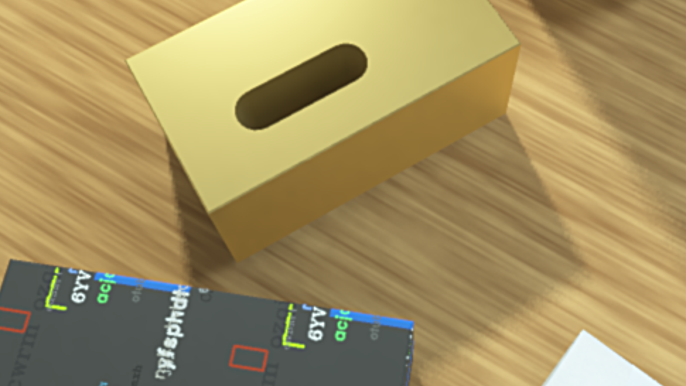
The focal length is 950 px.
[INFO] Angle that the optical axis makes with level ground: 69°
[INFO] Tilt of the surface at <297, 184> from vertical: 0°
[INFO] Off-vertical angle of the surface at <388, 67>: 90°
